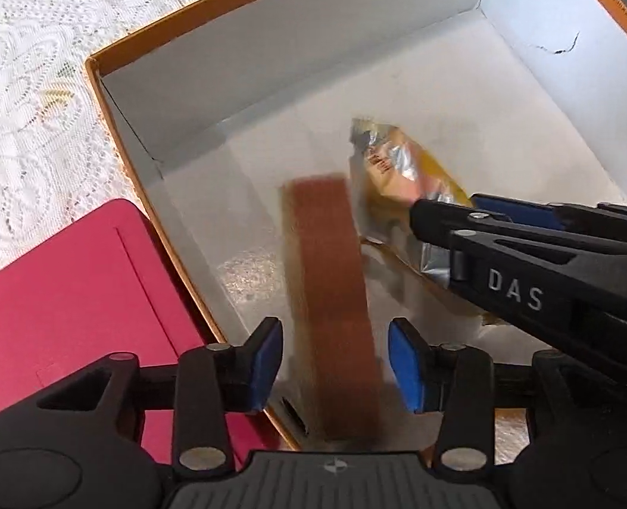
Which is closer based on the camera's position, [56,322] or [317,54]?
[56,322]

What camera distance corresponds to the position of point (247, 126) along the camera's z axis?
25.9cm

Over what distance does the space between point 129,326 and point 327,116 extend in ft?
0.62

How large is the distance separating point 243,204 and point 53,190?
0.13 m

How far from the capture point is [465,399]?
76mm

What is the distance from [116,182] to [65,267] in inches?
5.76

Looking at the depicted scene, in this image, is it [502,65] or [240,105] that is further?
[502,65]

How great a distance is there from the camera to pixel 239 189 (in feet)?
0.82

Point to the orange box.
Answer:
(624, 5)

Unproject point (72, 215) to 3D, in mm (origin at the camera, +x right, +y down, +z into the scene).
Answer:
(-148, -21, 246)

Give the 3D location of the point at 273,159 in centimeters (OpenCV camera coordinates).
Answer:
(-2.4, -5.5, 25.6)

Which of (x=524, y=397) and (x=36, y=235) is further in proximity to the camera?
(x=36, y=235)

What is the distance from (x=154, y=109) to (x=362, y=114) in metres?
0.13

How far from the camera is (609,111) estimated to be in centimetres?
25.1

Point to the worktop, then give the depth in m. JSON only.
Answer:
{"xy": [5, 64], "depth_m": 0.267}

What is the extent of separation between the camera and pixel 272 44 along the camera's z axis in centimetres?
21.7

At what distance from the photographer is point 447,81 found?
276mm

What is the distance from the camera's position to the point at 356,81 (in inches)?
10.66

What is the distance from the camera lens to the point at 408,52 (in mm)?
278
